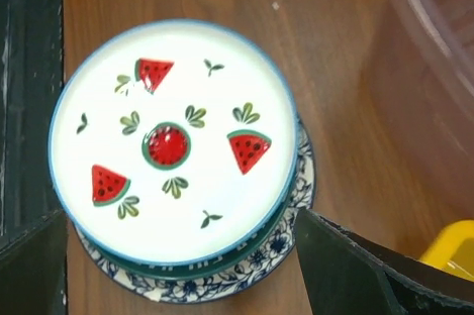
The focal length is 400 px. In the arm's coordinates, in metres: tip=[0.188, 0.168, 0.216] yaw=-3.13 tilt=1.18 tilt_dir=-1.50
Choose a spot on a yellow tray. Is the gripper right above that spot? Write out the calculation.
Yellow tray: at (463, 250)
Spot straight below the gripper: (214, 255)
Offset right in the picture ~ 0.171 m
Offset up in the picture ~ 0.000 m
Picture right, in the arm's axes = (cos(yaw), sin(yaw)) = (cos(-3.13), sin(-3.13)) = (-1.000, -0.012)
Picture up, in the arm's axes = (-sin(yaw), cos(yaw)) = (0.012, -1.000)
Move = offset right * picture right + offset up * picture up = 0.171 * (-1.000, -0.012) + 0.000 * (0.012, -1.000) = (-0.171, -0.002) m
Target = tip + move = (0.188, 0.168) + (-0.171, -0.002) = (0.017, 0.166) m
Length of the move = sqrt((-0.171)**2 + (-0.002)**2) = 0.171 m
Lined up (within 0.02 m)? 0.171 >= 0.02, so no
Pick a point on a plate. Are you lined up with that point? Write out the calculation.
Plate: at (173, 143)
Spot straight below the gripper: (214, 255)
Offset right in the picture ~ -0.032 m
Offset up in the picture ~ 0.093 m
Picture right, in the arm's axes = (cos(yaw), sin(yaw)) = (cos(-3.13), sin(-3.13)) = (-1.000, -0.012)
Picture up, in the arm's axes = (-sin(yaw), cos(yaw)) = (0.012, -1.000)
Move = offset right * picture right + offset up * picture up = -0.032 * (-1.000, -0.012) + 0.093 * (0.012, -1.000) = (0.033, -0.093) m
Target = tip + move = (0.188, 0.168) + (0.033, -0.093) = (0.221, 0.075) m
Length of the move = sqrt(0.033**2 + (-0.093)**2) = 0.099 m
Lined up (within 0.02 m)? 0.099 >= 0.02, so no
